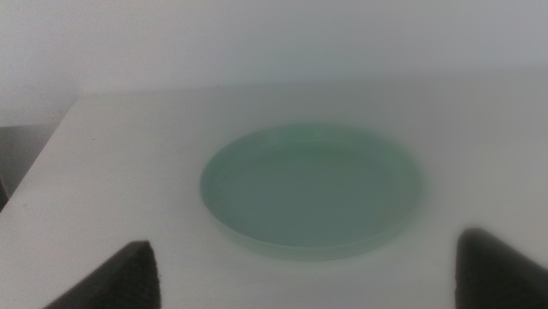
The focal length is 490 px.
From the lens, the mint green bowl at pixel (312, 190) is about 41.9 cm away.
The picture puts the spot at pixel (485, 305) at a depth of 10.1 cm.
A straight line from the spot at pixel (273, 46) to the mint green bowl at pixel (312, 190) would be 25.2 cm long.
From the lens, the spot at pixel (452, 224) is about 37.2 cm away.
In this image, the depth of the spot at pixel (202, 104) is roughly 59.7 cm.
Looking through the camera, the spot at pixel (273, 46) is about 60.7 cm away.
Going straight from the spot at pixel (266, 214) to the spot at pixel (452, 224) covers 14.5 cm.
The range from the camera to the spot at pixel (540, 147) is 46.3 cm.
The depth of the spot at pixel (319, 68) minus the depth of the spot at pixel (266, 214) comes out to 22.9 cm.
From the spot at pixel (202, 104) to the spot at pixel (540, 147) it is 37.3 cm.
